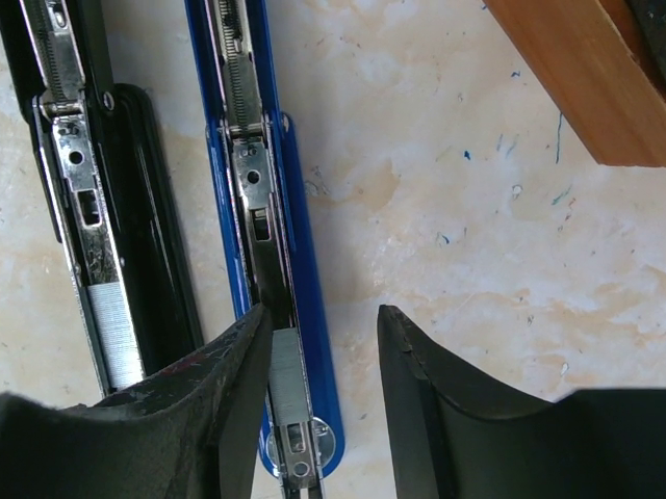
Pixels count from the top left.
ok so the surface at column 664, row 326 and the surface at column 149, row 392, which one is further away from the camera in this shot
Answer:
the surface at column 664, row 326
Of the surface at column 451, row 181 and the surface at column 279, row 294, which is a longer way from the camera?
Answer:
the surface at column 451, row 181
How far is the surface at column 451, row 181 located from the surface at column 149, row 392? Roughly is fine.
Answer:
about 14 cm
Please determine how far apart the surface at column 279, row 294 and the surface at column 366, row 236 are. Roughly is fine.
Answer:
about 5 cm
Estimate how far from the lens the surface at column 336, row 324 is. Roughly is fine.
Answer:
about 19 cm
